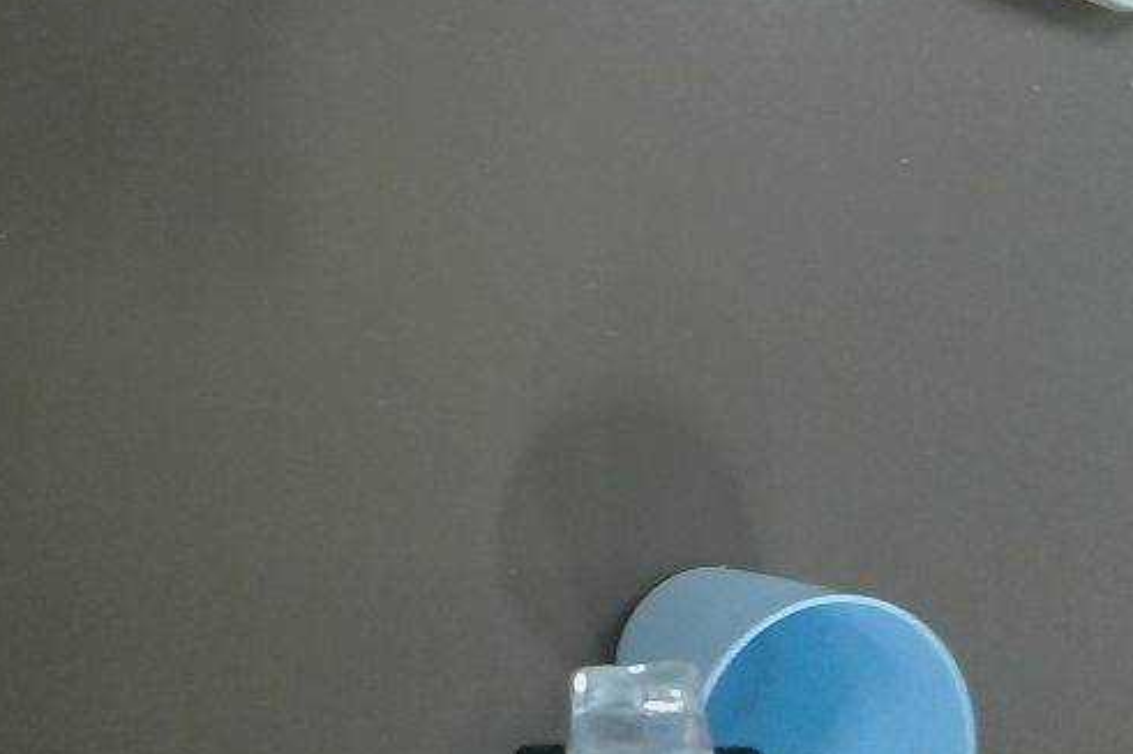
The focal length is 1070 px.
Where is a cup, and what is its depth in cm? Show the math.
Location: (831, 681)
Endpoints: (620, 648), (973, 719)
Size in pixels = √((973 − 620)² + (719 − 648)²) = 360 px
Actual size ≈ 9.6 cm
Distance = focal length × actual size / size in pixels = 1070 × 9.6 / 360 = 28.5 cm
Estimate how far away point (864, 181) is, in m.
0.360
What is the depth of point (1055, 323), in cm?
37.5
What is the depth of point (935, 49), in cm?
37.1
